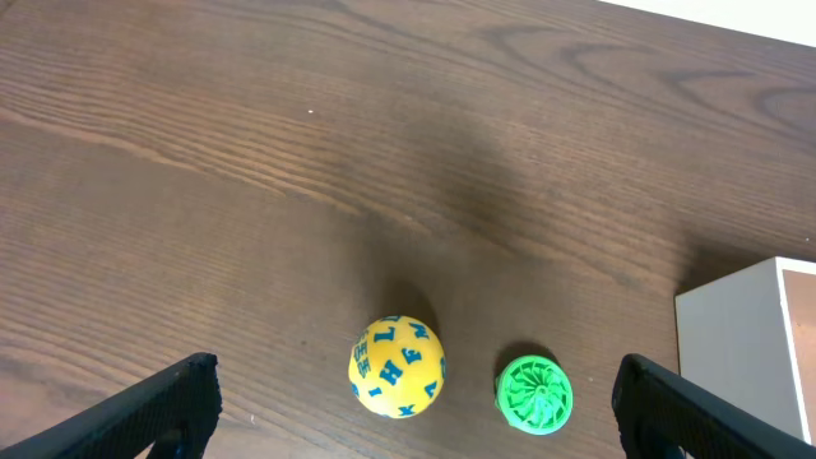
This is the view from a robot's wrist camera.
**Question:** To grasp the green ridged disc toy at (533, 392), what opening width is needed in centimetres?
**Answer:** 5.3 centimetres

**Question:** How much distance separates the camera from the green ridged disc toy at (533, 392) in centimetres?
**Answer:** 28.6 centimetres

